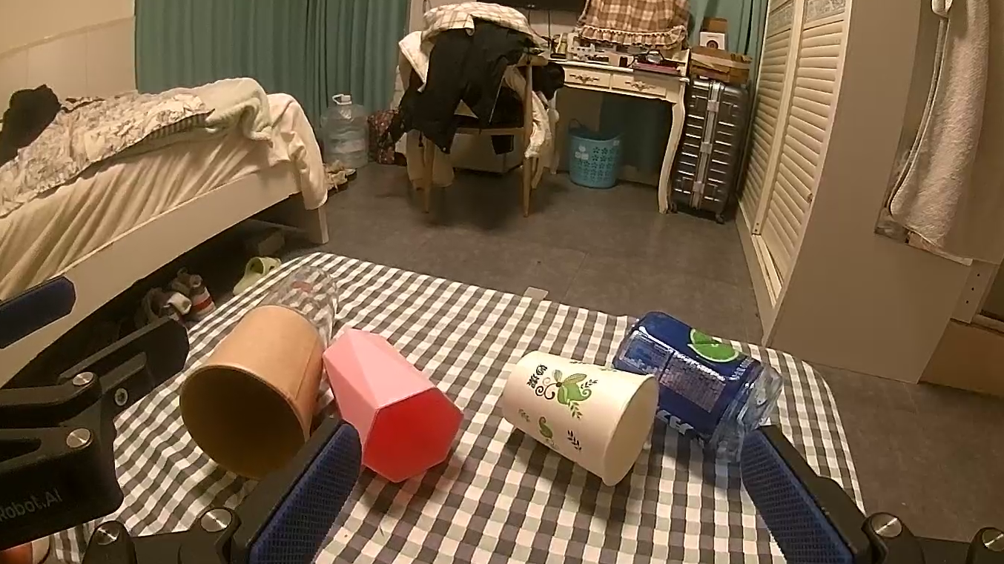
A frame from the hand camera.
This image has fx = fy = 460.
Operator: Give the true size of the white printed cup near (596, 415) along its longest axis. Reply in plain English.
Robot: It measures roughly 9.2 centimeters.
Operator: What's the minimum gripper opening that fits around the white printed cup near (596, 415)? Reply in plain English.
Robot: About 5.8 centimeters across.
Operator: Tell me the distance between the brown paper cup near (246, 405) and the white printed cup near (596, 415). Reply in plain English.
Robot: I get 23.5 centimeters.
